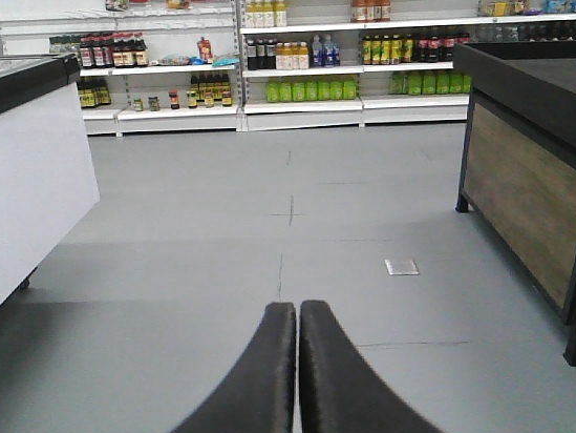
> Compute the depth of point (217, 262) in camera coordinates. A rough figure will do. Answer in a sentence.
Its depth is about 2.1 m.
> What distance is point (244, 304) from the camera at? A rough figure will do. Tell me briefly.
1.9 m, roughly.
> Depth to point (179, 215), please. A rough figure will do. Tell me briefly.
Estimated at 2.6 m.
> Which one is deeper in the image, point (124, 188) or point (176, 80)? Answer in a sentence.
It's point (176, 80).
